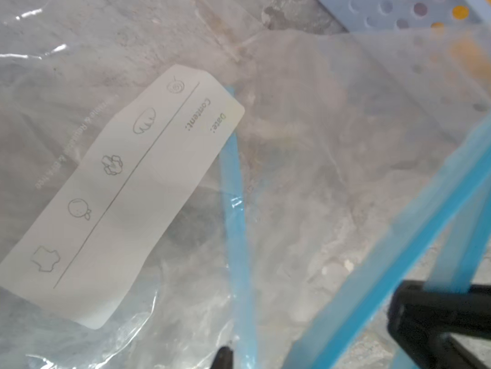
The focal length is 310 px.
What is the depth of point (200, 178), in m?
0.182
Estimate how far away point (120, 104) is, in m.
0.174
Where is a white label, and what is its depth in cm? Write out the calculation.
Position in the image: (74, 264)
Edge pixels: (81, 162), (166, 228)
Size in the image = sqrt((166 - 81)^2 + (228 - 162)^2) = 108 px
Actual size ≈ 5.6 cm
Depth = focal length * actual size / size in the image = 310 * 5.6 / 108 = 16.1 cm
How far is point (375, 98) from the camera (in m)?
0.224
